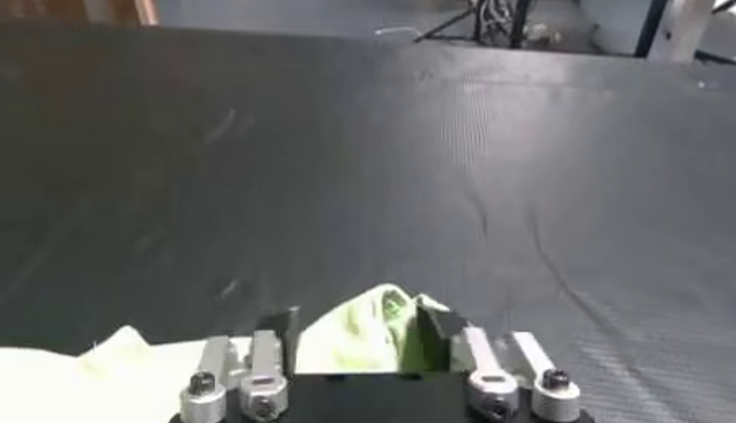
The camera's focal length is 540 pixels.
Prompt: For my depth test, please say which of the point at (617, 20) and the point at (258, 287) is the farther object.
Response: the point at (617, 20)

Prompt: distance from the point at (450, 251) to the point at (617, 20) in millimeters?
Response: roughly 2878 mm

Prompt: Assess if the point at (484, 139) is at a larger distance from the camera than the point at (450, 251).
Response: yes

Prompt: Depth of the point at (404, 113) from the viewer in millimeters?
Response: roughly 410 mm

